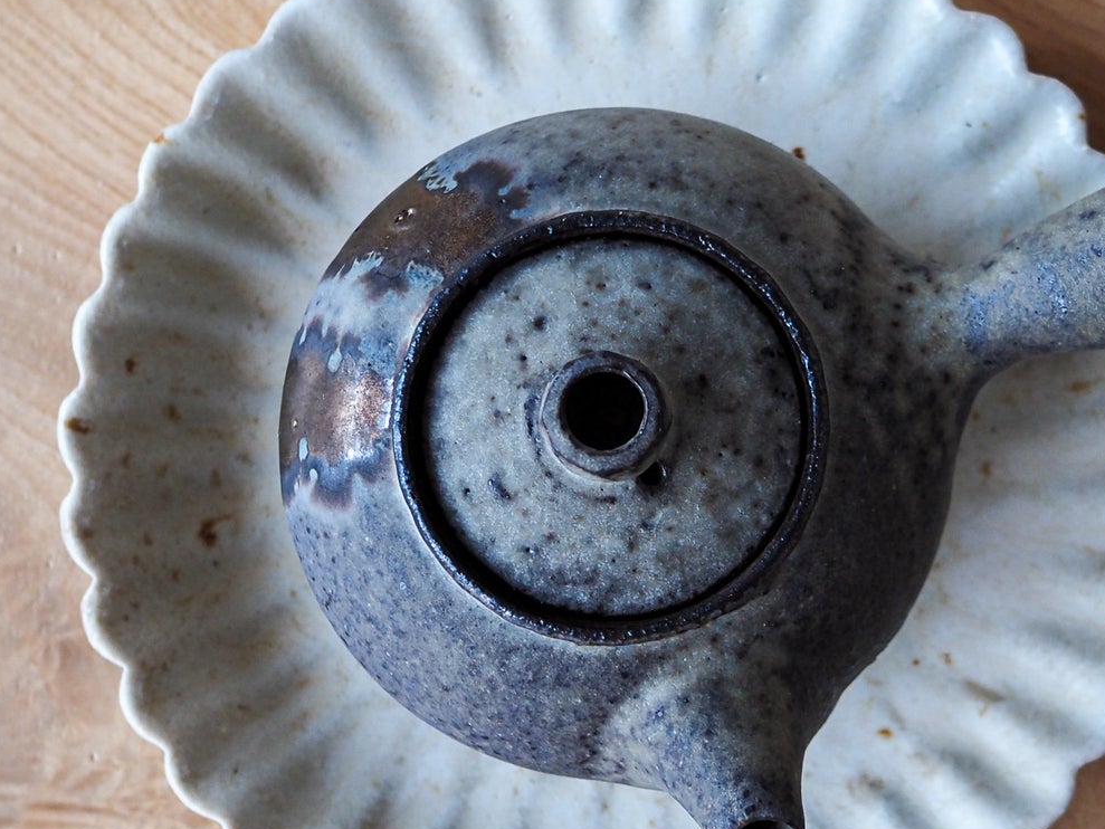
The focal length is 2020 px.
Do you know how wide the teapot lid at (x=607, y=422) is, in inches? 2.3
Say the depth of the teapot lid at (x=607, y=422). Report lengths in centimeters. 28.3
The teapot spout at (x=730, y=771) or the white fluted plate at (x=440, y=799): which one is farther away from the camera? white fluted plate
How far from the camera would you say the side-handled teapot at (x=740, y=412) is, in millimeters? 277
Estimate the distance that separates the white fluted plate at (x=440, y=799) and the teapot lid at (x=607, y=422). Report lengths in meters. 0.099
